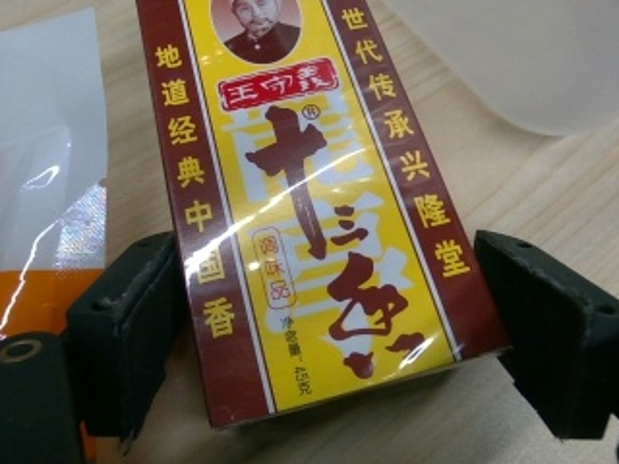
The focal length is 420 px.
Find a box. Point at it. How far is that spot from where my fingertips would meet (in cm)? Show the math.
Where the fingertips would meet: pixel (326, 260), depth ≈ 11.4 cm
Box: pixel (343, 306), depth ≈ 8.6 cm
Forward = object depth − fingertip depth = 8.6 − 11.4 = -2.8 cm
Right of the fingertips ≈ 0.1 cm
Down from the fingertips ≈ 0.8 cm
Distance = √(forward² + right² + down²) = √((-2.8)² + 0.1² + 0.8²) = 2.9 cm
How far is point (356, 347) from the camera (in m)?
0.08
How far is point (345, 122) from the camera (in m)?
0.10
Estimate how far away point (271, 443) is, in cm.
9.7
